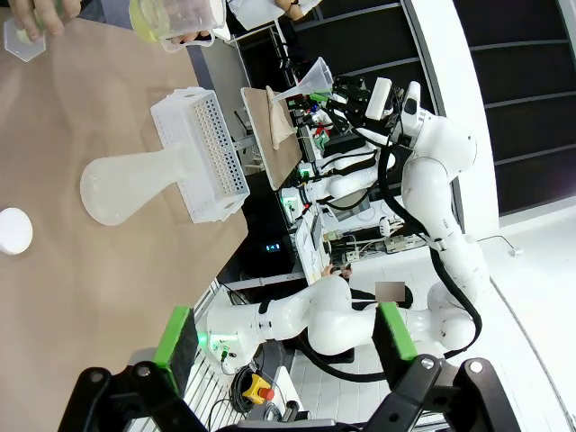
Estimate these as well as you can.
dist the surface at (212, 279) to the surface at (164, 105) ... 388 millimeters.
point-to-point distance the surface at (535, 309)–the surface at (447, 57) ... 3428 millimeters.
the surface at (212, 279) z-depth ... 707 millimeters.
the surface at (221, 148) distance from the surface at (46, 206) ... 514 millimeters.
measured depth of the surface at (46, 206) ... 333 millimeters.
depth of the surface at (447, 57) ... 3757 millimeters.
